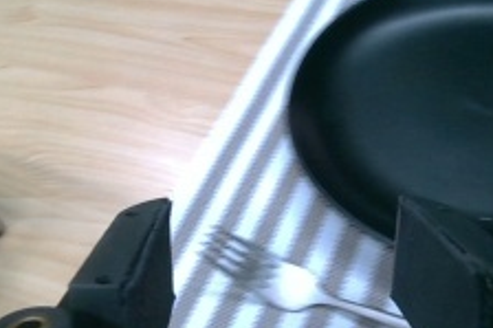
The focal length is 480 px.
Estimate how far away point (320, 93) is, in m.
0.282
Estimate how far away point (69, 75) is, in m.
0.381
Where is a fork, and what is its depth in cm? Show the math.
Location: (291, 287)
Opposite edges: (292, 310), (310, 270)
Size in pixels = √((310 - 292)² + (310 - 270)²) = 44 px
Actual size ≈ 2.3 cm
Depth = focal length · actual size / size in pixels = 480 · 2.3 / 44 = 25.1 cm
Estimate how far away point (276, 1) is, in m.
0.370
